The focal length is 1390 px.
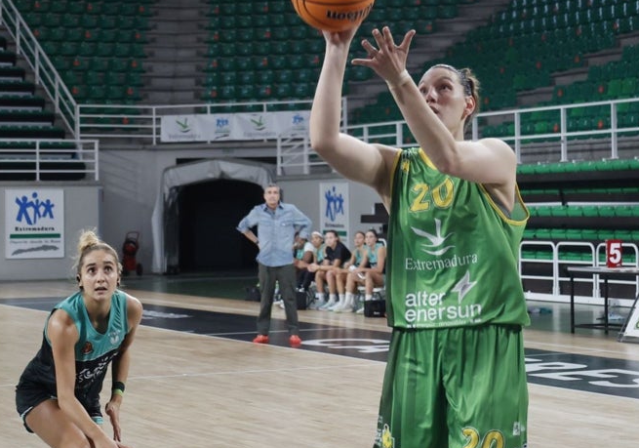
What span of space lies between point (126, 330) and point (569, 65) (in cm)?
2207

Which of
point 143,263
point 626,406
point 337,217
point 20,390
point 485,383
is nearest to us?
point 485,383

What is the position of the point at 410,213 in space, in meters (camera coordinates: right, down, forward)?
(0.27, -0.03, 4.15)

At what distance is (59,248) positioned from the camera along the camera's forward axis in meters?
28.1

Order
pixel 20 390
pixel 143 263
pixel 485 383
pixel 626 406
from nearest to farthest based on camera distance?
pixel 485 383
pixel 20 390
pixel 626 406
pixel 143 263

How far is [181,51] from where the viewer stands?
33348 millimetres

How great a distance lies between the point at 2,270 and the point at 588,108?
11820 mm

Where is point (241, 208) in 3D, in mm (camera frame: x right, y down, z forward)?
(-1817, -365, 32547)

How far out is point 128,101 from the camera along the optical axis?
31.4 meters

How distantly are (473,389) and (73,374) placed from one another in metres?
2.09

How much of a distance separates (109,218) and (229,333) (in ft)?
44.1

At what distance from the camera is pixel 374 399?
11.0 meters

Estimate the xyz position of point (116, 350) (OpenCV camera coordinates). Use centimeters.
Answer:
(-83, 52, 577)

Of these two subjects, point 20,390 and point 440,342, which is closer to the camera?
point 440,342

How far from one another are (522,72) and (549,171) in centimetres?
698

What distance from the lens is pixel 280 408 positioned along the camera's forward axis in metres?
10.6

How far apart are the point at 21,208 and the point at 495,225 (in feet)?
79.8

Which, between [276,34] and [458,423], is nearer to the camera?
[458,423]

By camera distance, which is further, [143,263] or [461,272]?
[143,263]

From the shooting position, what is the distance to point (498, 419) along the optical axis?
12.9 feet

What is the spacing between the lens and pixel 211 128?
95.7ft

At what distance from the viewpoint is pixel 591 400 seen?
1061 cm

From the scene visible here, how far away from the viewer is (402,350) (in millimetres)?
4121
